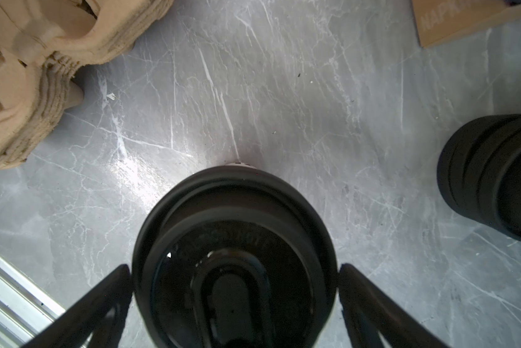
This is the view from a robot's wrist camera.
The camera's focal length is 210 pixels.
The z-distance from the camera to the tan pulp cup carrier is 0.129 metres.
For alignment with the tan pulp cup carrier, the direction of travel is left.
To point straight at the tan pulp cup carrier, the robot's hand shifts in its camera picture up.
